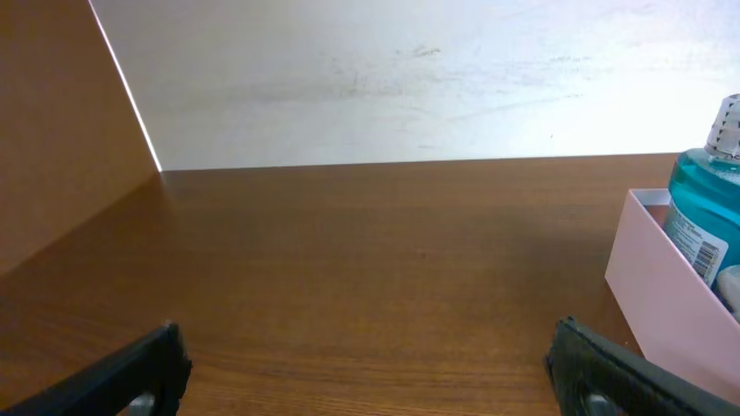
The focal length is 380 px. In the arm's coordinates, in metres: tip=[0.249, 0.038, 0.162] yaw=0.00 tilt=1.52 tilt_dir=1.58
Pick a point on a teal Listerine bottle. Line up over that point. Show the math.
Teal Listerine bottle: pixel (702, 220)
Spot straight below the gripper: below the image
Error right in the image ~ 0.212 m
Error up in the image ~ 0.145 m
Image right, in the arm's axes = (cos(yaw), sin(yaw)) = (cos(0.00), sin(0.00)) = (1.000, 0.000)
Image up, in the arm's axes = (-sin(yaw), cos(yaw)) = (0.000, 1.000)
Move = error right * image right + error up * image up = 0.212 * (1.000, 0.000) + 0.145 * (0.000, 1.000) = (0.212, 0.145) m
Goal = tip + move = (0.249, 0.038) + (0.212, 0.145) = (0.461, 0.183) m
Distance to move = sqrt(0.212**2 + 0.145**2) = 0.257 m
Already lined up (within 0.02 m)? 0.257 >= 0.02, so no
